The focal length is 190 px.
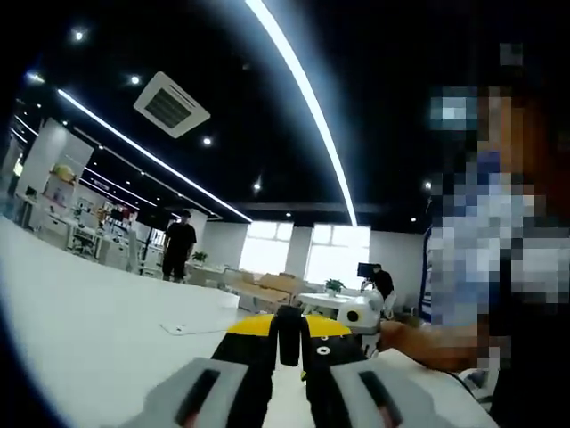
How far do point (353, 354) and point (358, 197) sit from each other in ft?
13.58

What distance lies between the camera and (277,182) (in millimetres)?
3871

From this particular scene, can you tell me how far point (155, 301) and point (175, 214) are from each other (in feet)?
20.74

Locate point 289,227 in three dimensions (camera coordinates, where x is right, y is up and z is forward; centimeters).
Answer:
(3.9, -4.5, 586.1)

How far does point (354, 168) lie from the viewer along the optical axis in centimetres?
296.8

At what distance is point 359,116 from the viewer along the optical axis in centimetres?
195.8

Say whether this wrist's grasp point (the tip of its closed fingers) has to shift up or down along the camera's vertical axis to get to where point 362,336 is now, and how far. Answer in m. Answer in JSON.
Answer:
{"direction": "down", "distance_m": 0.149}

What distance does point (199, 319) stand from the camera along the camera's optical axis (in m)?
0.47

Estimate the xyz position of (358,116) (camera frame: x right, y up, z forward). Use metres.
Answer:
(0.899, 1.396, 1.967)

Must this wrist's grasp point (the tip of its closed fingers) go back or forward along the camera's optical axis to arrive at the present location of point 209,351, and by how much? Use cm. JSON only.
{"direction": "forward", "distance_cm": 16.1}

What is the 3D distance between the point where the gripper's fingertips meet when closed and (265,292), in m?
0.64

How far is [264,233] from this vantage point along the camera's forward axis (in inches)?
238.98

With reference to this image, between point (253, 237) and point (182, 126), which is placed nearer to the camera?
point (182, 126)

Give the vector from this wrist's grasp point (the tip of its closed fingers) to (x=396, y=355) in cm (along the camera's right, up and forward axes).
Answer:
(29.9, -29.9, 23.1)

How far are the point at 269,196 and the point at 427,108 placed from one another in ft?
12.73

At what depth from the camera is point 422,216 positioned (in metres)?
3.75

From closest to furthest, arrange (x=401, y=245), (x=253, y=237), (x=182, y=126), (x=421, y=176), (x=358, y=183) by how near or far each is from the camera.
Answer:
(x=182, y=126)
(x=421, y=176)
(x=358, y=183)
(x=401, y=245)
(x=253, y=237)

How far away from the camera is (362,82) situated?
1472 millimetres

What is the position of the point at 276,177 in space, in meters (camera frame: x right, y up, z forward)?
(-0.227, 0.978, 3.706)

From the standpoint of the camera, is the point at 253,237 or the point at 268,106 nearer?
the point at 268,106

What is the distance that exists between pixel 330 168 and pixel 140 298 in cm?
322.5

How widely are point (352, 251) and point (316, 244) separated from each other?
1.04 metres

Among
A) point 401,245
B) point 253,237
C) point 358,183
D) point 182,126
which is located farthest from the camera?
point 253,237

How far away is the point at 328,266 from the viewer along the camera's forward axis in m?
4.91

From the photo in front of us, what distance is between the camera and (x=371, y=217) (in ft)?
15.07

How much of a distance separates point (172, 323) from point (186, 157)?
12.418 feet

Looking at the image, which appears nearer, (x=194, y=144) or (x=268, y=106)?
(x=268, y=106)
